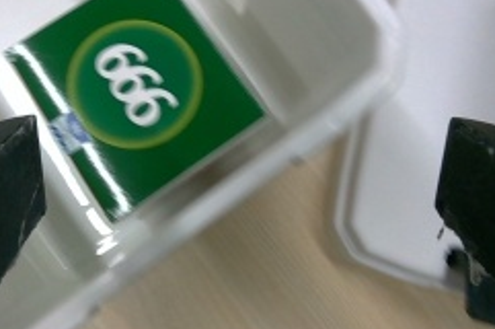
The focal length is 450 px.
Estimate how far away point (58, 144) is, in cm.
24.9
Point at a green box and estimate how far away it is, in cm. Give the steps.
Pixel: (132, 110)
Edge pixels: (79, 6), (189, 168)
Apparent size = sqrt((189 - 79)^2 + (168 - 6)^2) = 196 px
Physical size ≈ 11.3 cm
Depth = focal length * physical size / apparent size = 450 * 11.3 / 196 = 25.9 cm
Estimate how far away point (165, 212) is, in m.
0.245
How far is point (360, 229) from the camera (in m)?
0.221
